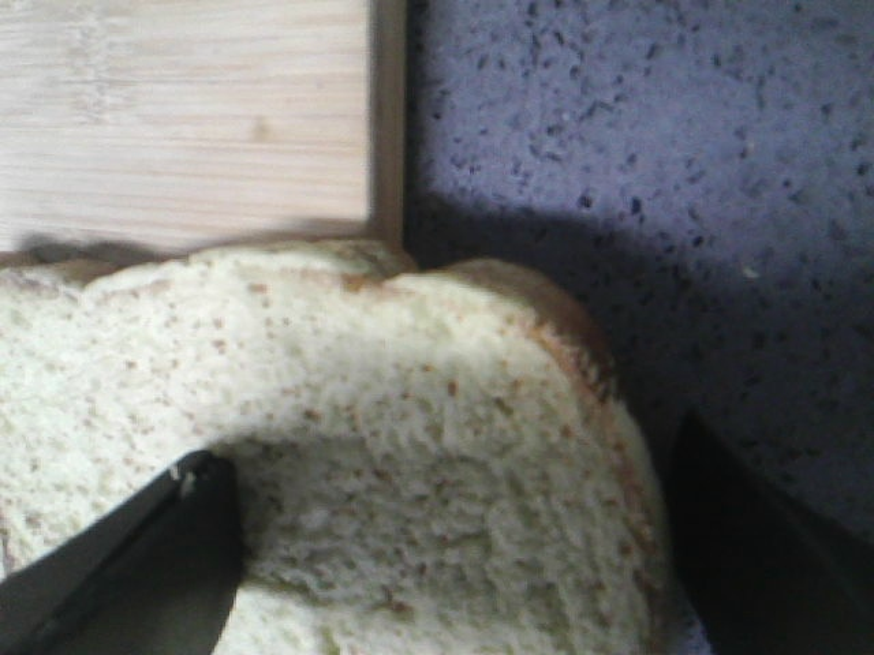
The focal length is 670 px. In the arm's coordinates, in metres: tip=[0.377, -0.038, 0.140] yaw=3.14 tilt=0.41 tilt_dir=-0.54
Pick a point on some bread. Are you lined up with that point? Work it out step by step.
Bread: at (432, 440)
Spot straight below the gripper: (450, 496)
Offset right in the picture ≈ -0.002 m
Offset up in the picture ≈ 0.011 m
Picture right, in the arm's axes = (cos(yaw), sin(yaw)) = (cos(3.14), sin(3.14)) = (-1.000, 0.002)
Picture up, in the arm's axes = (-sin(yaw), cos(yaw)) = (-0.002, -1.000)
Move = offset right × picture right + offset up × picture up = -0.002 × (-1.000, 0.002) + 0.011 × (-0.002, -1.000) = (0.002, -0.011) m
Target = tip + move = (0.377, -0.038) + (0.002, -0.011) = (0.379, -0.049) m
Distance to move = √(0.002² + (-0.011)²) = 0.011 m
Lined up (within 0.02 m)? 0.011 < 0.02, so yes
